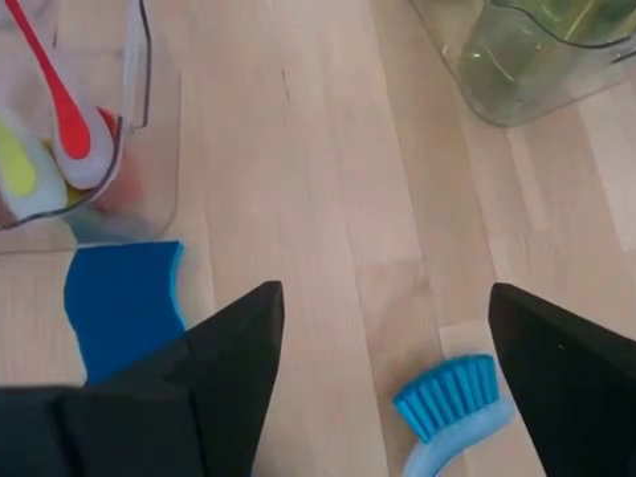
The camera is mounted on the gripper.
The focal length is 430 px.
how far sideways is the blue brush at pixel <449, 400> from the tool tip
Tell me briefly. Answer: Approximately 5.2 centimetres right.
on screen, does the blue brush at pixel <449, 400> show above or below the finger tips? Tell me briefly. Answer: The blue brush at pixel <449, 400> appears below the finger tips in the image.
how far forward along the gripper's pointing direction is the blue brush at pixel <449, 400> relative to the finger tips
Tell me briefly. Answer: 10.4 centimetres forward.
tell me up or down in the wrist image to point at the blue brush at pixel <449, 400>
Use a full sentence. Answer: Head down to aim at the blue brush at pixel <449, 400>.
